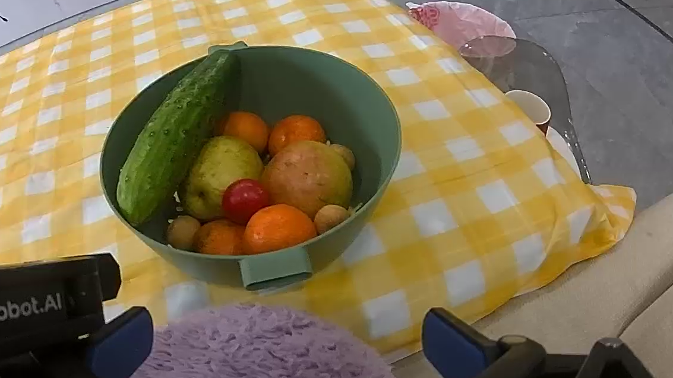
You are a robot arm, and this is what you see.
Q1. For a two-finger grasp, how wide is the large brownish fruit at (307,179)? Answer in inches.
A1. 1.9 inches

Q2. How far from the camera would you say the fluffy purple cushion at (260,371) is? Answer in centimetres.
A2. 15.4 centimetres

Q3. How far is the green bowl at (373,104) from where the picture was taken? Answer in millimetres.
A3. 269 millimetres

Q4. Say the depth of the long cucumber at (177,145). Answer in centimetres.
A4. 24.6 centimetres

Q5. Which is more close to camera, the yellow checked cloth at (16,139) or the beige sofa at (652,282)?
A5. The beige sofa

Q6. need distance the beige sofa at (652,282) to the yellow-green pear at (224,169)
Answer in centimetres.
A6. 31.9 centimetres

